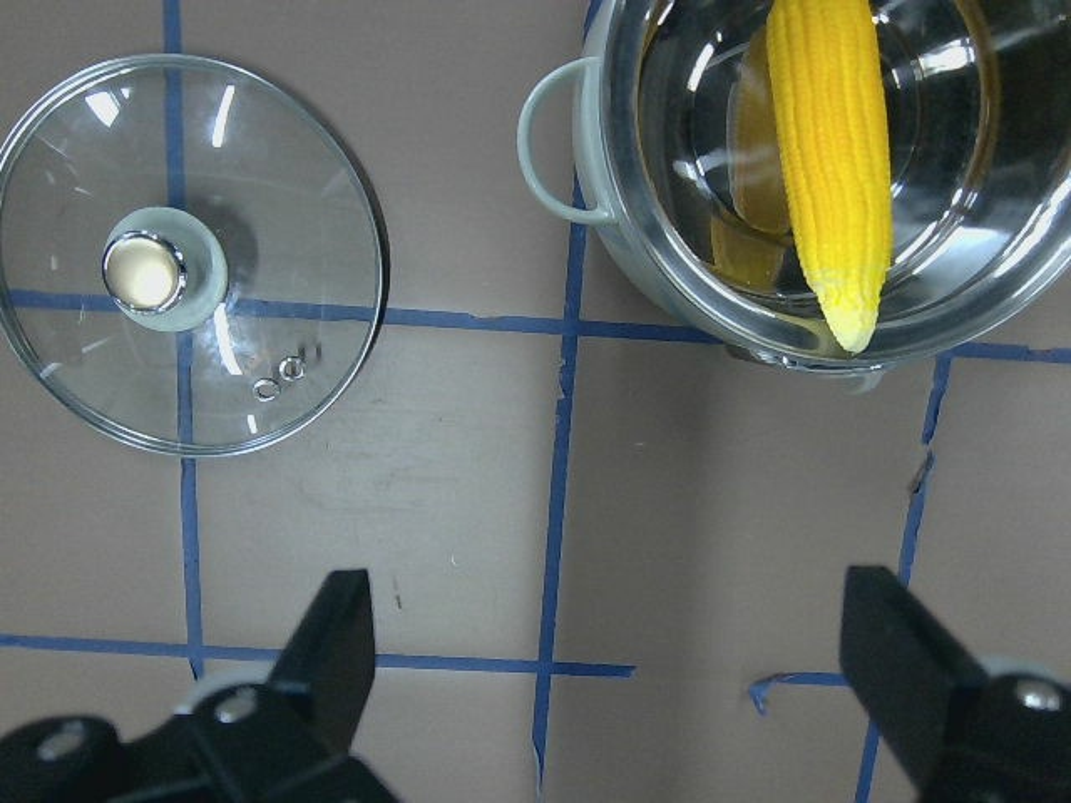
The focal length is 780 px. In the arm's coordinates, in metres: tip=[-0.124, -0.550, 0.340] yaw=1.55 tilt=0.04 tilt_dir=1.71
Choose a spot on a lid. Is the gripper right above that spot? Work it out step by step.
Lid: pixel (194, 238)
Going straight down, the gripper lands at: (557, 355)
Error right in the picture ≈ -0.200 m
Error up in the picture ≈ 0.075 m
Picture right, in the arm's axes = (cos(yaw), sin(yaw)) = (cos(1.55), sin(1.55)) = (0.021, 1.000)
Picture up, in the arm's axes = (-sin(yaw), cos(yaw)) = (-1.000, 0.021)
Move = error right * picture right + error up * picture up = -0.200 * (0.021, 1.000) + 0.075 * (-1.000, 0.021) = (-0.079, -0.198) m
Goal = tip + move = (-0.124, -0.550) + (-0.079, -0.198) = (-0.203, -0.748) m
Distance to move = sqrt((-0.079)^2 + (-0.198)^2) = 0.213 m
Lined up (within 0.02 m)? 0.213 >= 0.02, so no
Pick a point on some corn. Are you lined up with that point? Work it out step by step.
Corn: pixel (820, 40)
Going straight down, the gripper lands at: (557, 355)
Error right in the picture ≈ 0.120 m
Error up in the picture ≈ 0.159 m
Picture right, in the arm's axes = (cos(yaw), sin(yaw)) = (cos(1.55), sin(1.55)) = (0.021, 1.000)
Picture up, in the arm's axes = (-sin(yaw), cos(yaw)) = (-1.000, 0.021)
Move = error right * picture right + error up * picture up = 0.120 * (0.021, 1.000) + 0.159 * (-1.000, 0.021) = (-0.156, 0.123) m
Goal = tip + move = (-0.124, -0.550) + (-0.156, 0.123) = (-0.280, -0.427) m
Distance to move = sqrt((-0.156)^2 + 0.123^2) = 0.199 m
Lined up (within 0.02 m)? 0.199 >= 0.02, so no
